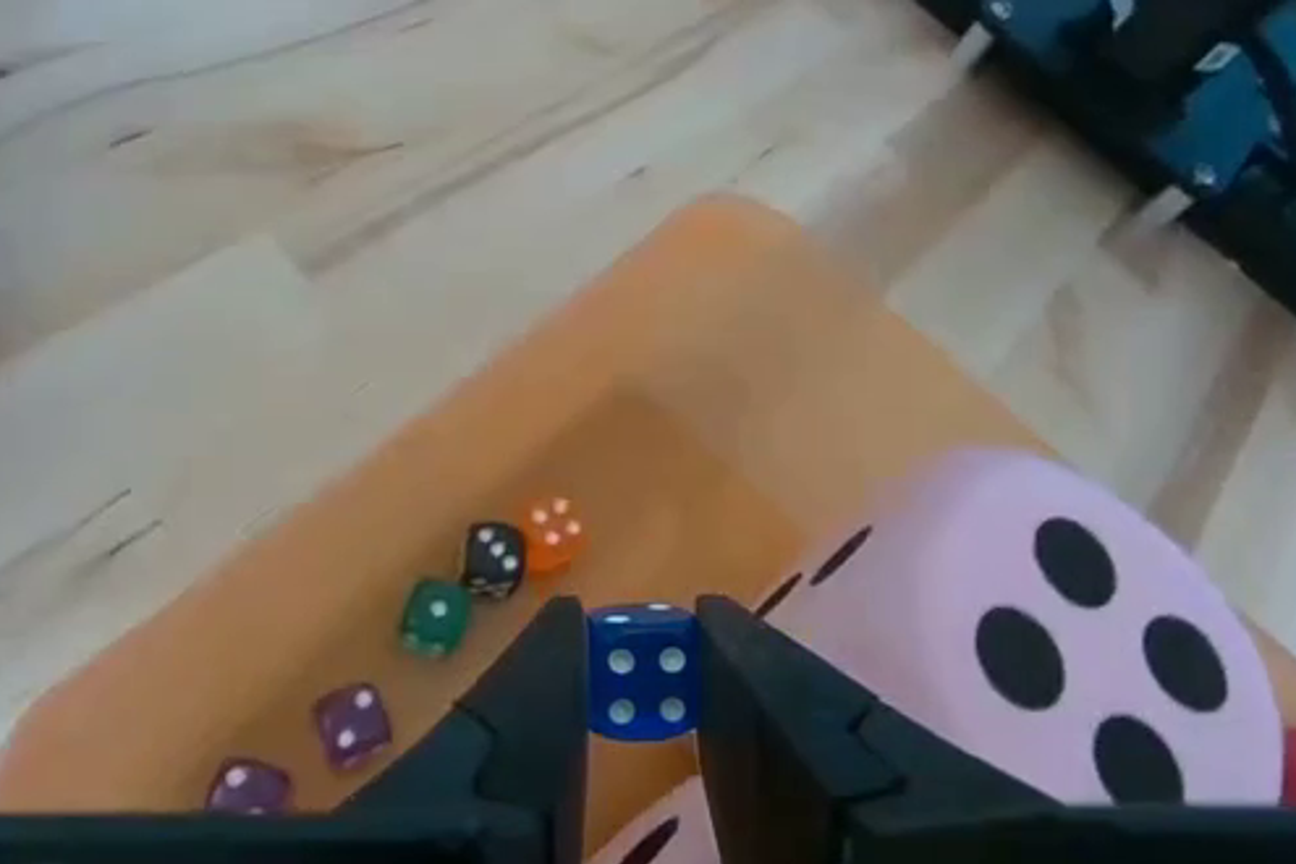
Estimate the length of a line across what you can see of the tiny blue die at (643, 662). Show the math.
Actual span ~ 1.6 cm
Opposite edges: (642, 605), (645, 742)
Span in the image = sqrt((645 - 642)**2 + (742 - 605)**2) = 137 px
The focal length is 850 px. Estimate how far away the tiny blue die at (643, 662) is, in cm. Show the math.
Distance from the camera = focal length * actual span / span in the image = 850 * 1.6 / 137 = 9.9 cm
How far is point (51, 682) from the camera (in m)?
0.171
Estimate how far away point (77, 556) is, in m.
0.183
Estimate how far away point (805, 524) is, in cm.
23.7
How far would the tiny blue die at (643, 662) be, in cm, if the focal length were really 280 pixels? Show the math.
Distance from the camera = focal length * actual span / span in the image = 280 * 1.6 / 137 = 3.3 cm
